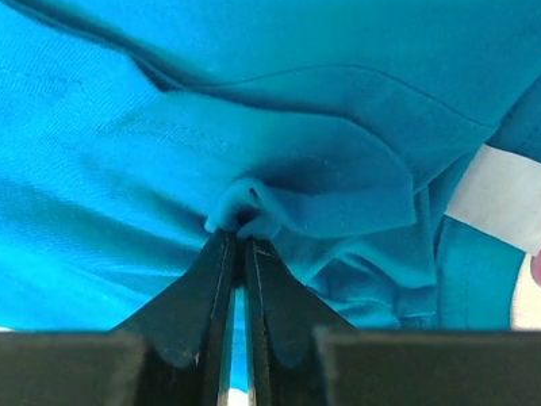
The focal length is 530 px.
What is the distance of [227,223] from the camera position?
0.14m

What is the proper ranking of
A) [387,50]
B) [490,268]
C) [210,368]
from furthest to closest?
[490,268] > [387,50] > [210,368]

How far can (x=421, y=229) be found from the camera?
140 millimetres

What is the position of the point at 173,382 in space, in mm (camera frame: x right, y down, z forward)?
(-8, 14, 43)

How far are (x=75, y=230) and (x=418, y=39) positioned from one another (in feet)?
0.37

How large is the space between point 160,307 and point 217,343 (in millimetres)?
14

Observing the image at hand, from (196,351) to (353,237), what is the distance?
0.269 feet

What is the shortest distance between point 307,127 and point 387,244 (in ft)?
0.14

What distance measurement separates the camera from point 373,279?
6.21 inches

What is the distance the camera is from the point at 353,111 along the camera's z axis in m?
0.12

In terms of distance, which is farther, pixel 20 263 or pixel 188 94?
pixel 20 263

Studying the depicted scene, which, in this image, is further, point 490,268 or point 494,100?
point 490,268

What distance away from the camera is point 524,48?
104 mm

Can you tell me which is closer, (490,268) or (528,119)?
(528,119)

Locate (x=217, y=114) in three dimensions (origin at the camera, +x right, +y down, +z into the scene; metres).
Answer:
(-0.012, -0.021, 0.122)

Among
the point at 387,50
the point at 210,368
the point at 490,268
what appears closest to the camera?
the point at 210,368

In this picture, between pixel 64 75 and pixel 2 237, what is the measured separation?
7.5 cm

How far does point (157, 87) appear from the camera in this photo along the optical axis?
119 millimetres

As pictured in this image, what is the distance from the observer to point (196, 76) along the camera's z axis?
0.385 ft

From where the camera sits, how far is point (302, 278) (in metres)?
0.15

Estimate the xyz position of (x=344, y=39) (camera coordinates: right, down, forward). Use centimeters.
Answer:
(1.5, -3.3, 10.8)

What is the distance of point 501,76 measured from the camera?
109mm

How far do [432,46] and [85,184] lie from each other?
95mm
